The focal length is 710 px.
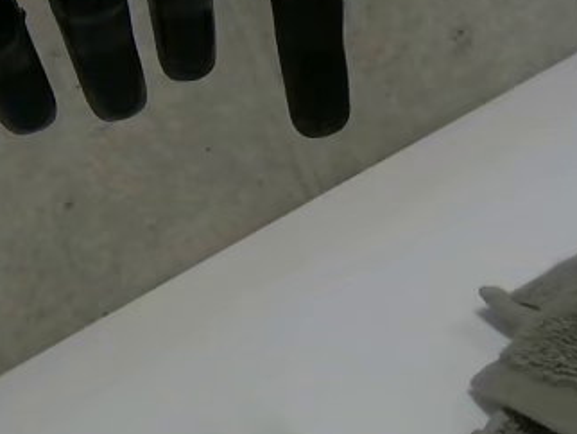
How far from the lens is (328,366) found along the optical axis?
41.6 centimetres

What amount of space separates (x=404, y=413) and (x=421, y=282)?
12.9 centimetres

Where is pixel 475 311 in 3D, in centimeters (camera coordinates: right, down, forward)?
(11.1, 5.6, 40.9)

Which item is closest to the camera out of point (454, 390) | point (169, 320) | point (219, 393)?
point (454, 390)

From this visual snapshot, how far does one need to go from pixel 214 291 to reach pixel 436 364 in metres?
0.251

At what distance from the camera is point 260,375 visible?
435 mm

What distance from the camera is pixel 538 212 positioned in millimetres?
488

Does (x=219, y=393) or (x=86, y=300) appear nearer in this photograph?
(x=219, y=393)

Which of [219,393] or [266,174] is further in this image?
[266,174]

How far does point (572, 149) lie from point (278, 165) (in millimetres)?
262

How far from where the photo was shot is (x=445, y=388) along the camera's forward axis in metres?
0.354

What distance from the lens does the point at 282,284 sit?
21.46 inches

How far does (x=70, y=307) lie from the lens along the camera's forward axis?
2.025 feet

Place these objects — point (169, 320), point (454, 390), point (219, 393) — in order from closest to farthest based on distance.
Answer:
point (454, 390) < point (219, 393) < point (169, 320)

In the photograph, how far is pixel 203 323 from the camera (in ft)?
1.760

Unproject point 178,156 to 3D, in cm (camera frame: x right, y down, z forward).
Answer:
(-9.7, -5.2, 63.9)

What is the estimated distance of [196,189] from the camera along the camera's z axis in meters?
0.649

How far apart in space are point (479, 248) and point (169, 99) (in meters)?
0.306

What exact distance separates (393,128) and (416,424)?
42.7 centimetres

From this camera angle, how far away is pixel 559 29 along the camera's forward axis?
783 mm

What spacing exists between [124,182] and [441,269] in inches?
11.71

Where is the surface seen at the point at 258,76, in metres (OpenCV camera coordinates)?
(-0.026, -0.126, 0.660)
